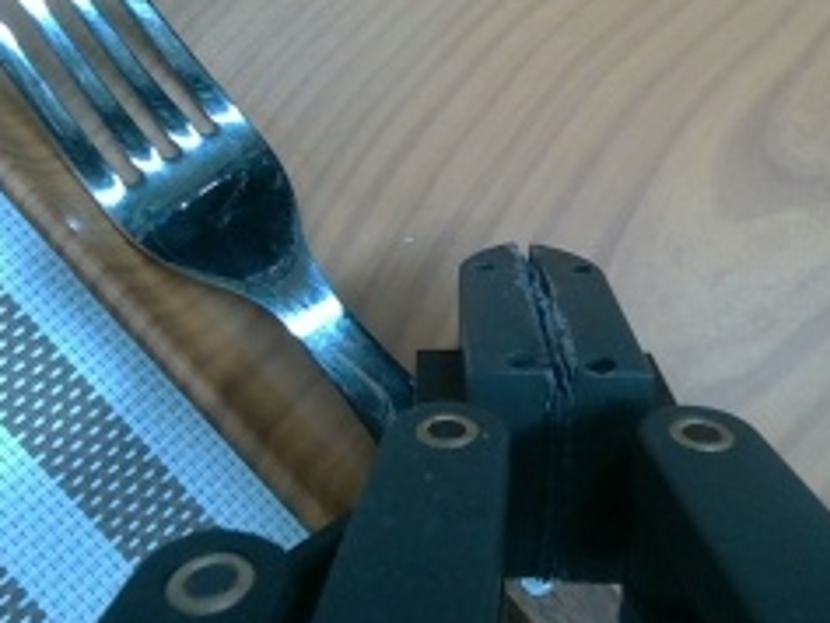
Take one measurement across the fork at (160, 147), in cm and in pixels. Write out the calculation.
True span ≈ 2.4 cm
Edges: (98, 197), (227, 95)
Span in the image = √((227 − 98)² + (197 − 95)²) = 164 px
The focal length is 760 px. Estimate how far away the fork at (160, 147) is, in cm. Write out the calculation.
Distance from the camera = focal length × true span / span in the image = 760 × 2.4 / 164 = 11.1 cm
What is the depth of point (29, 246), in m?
0.106
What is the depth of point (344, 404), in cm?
9.9
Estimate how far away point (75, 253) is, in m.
0.098
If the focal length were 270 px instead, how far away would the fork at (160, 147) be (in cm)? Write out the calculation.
Distance from the camera = focal length × true span / span in the image = 270 × 2.4 / 164 = 4.0 cm
